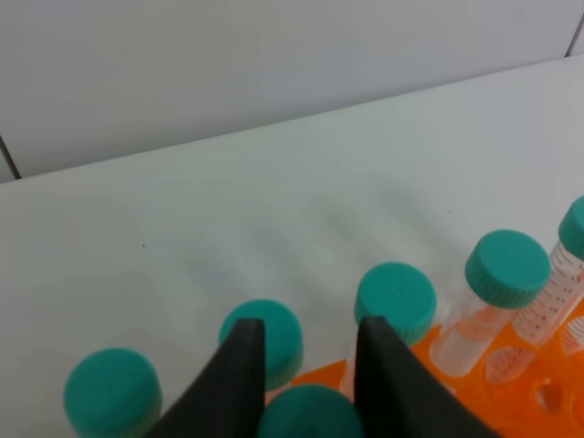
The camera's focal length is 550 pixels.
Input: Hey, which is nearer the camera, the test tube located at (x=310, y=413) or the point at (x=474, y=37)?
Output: the test tube located at (x=310, y=413)
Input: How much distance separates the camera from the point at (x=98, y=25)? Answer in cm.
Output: 27.8 cm
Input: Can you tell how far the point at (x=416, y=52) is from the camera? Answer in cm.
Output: 37.4 cm
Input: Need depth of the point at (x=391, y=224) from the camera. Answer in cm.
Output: 30.4 cm
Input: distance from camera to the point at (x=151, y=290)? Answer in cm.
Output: 27.0 cm
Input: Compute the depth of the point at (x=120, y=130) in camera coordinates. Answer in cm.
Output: 32.8 cm
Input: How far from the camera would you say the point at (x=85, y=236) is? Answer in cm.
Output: 28.9 cm
